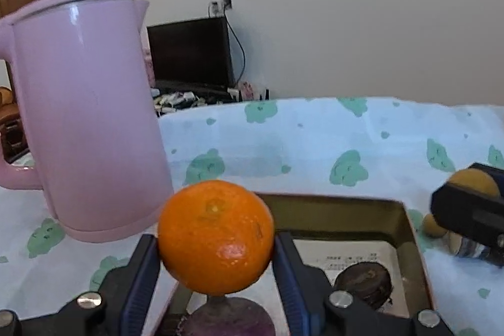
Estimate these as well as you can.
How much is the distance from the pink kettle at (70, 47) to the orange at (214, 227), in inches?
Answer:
7.7in
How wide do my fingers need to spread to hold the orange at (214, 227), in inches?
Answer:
1.7in
